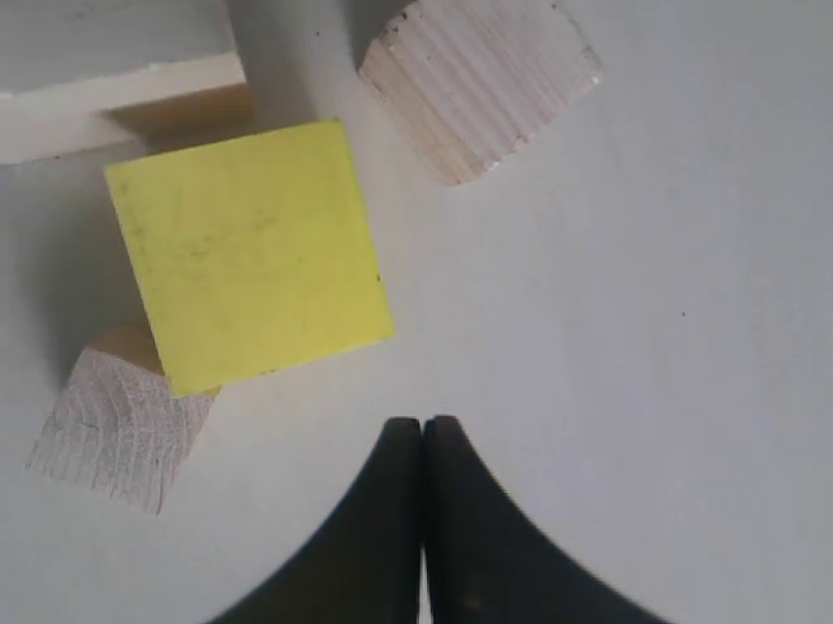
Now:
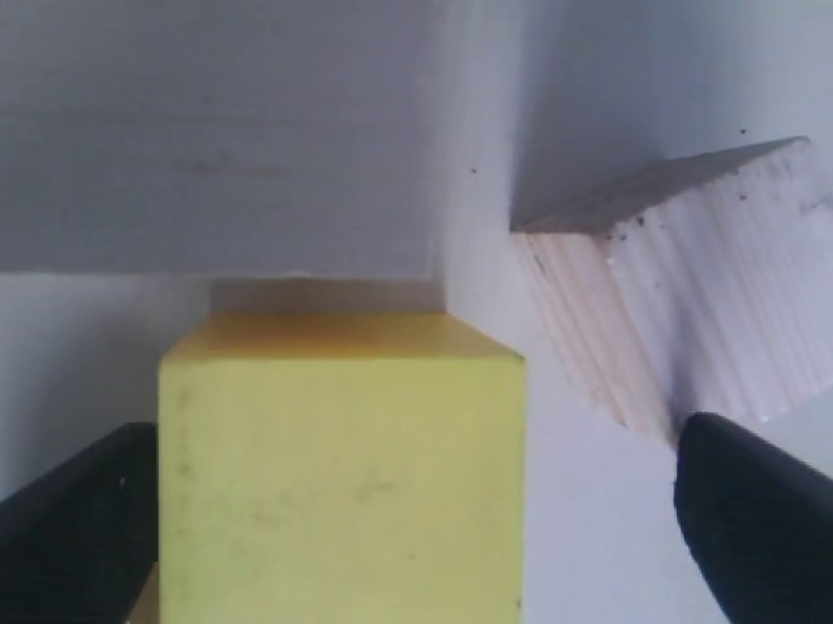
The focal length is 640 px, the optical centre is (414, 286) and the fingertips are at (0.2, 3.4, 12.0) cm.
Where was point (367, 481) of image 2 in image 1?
[258, 218]
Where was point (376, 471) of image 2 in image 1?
[262, 211]
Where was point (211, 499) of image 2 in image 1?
[161, 247]
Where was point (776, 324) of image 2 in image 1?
[522, 68]
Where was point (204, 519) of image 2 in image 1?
[161, 260]
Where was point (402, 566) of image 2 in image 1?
[295, 267]
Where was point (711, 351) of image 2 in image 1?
[481, 97]
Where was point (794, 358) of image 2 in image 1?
[542, 88]
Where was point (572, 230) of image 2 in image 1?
[374, 42]
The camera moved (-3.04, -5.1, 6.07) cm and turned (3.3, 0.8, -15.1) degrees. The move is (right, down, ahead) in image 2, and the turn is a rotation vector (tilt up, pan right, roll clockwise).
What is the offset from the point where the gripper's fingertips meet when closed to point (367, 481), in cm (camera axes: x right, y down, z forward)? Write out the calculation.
Same point in image 1: (258, 218)
Lens distortion: small
With the camera's turn undone = (258, 218) rotated by (-3.3, -0.8, 15.1) degrees = (268, 215)
Parallax in y = 215 - 481 = -266 px
Pixels from centre = 215 - 286 = -71 px
Depth = (focal length * move down - pixels from centre * move ahead) / parallax = (640 * (-5.1) - (-71) * 6.07) / (-266) = (-3264 - (-430.97)) / (-266) = -2833.03 / (-266) = 10.7 cm
Right of the camera = (x - centre x) * depth / focal length = (367 - 414) * 10.7 / 640 = -0.8 cm
Down from the camera = (y - centre y) * depth / focal length = (481 - 286) * 10.7 / 640 = 3.3 cm
Offset = (right, down, depth) - fingertips = (-0.8, 3.3, 10.7) - (0.2, 3.4, 12.0) = (-1.0, -0.1, -1.3) cm
Between the fingers? yes
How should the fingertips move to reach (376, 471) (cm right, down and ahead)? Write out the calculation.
Same point in image 1: (262, 211)
Lens distortion: small
With the camera's turn undone = (262, 211) rotated by (-3.3, -0.8, 15.1) degrees = (274, 210)
Parallax in y = 210 - 471 = -261 px
Pixels from centre = 210 - 286 = -76 px
Depth = (focal length * move down - pixels from centre * move ahead) / parallax = (640 * (-5.1) - (-76) * 6.07) / (-261) = (-3264 - (-461.32)) / (-261) = -2802.68 / (-261) = 10.7 cm
Right of the camera = (x - centre x) * depth / focal length = (376 - 414) * 10.7 / 640 = -0.6 cm
Down from the camera = (y - centre y) * depth / focal length = (471 - 286) * 10.7 / 640 = 3.1 cm
Offset = (right, down, depth) - fingertips = (-0.6, 3.1, 10.7) - (0.2, 3.4, 12.0) = (-0.8, -0.3, -1.3) cm
Between the fingers? yes
